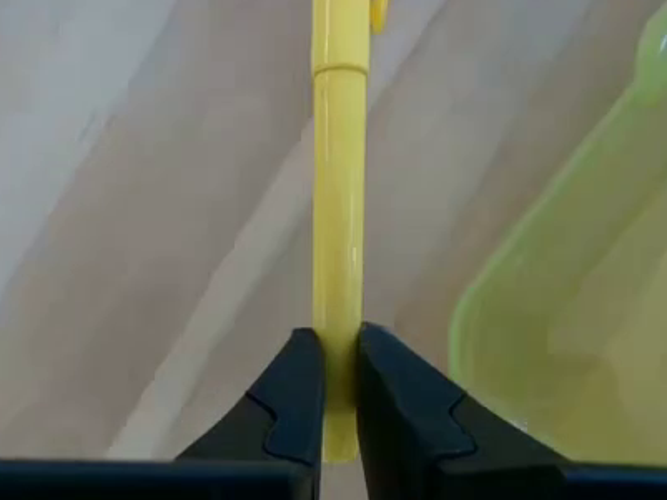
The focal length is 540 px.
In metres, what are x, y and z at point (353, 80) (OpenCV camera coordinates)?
(0.003, -0.031, 0.101)

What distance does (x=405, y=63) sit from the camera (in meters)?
0.142

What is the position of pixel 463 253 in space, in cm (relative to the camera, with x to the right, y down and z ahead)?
(3.2, 0.1, 13.9)

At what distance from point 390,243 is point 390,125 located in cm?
3.0

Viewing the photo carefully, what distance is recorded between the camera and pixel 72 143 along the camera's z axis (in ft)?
0.439

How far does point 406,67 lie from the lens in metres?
0.142

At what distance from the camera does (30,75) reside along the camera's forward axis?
134 mm

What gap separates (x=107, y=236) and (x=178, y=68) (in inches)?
1.87

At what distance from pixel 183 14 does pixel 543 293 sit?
11.6 centimetres

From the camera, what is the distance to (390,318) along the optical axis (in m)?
0.137

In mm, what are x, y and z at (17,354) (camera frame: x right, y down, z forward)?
(-82, 27, 129)

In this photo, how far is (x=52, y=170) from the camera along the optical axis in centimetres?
13.3

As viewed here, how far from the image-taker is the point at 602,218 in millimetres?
142

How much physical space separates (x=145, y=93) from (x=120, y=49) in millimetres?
14

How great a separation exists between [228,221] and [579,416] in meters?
0.099

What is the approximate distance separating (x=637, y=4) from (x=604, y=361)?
0.090 metres

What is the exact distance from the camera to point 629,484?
0.118 feet

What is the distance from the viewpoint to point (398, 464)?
6.9 centimetres
